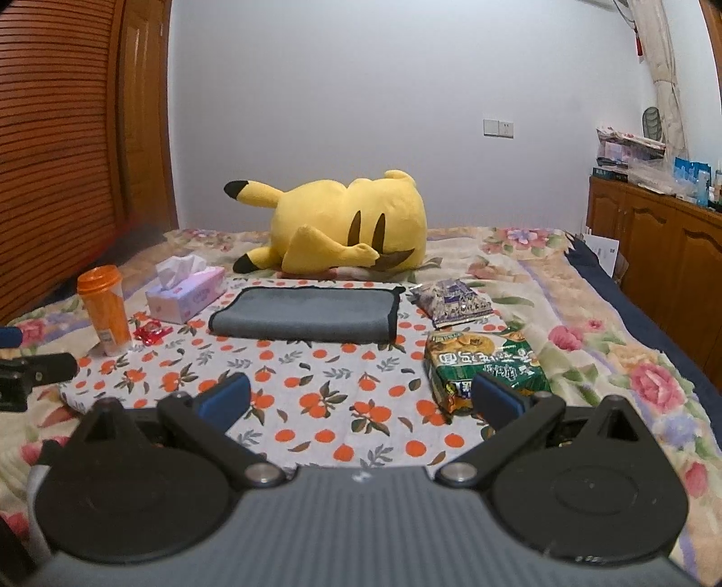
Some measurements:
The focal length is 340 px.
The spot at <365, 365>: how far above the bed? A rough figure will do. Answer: 0 centimeters
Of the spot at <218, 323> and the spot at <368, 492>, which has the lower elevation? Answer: The spot at <218, 323>
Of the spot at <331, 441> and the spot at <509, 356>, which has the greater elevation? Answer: The spot at <509, 356>
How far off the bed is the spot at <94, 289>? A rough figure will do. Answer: 12 centimeters
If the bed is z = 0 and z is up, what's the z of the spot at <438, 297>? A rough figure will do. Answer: 3 centimeters
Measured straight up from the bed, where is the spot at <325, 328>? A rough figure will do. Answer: 2 centimeters
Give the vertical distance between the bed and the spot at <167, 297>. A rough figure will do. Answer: 5 centimeters
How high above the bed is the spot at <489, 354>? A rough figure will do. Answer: 4 centimeters
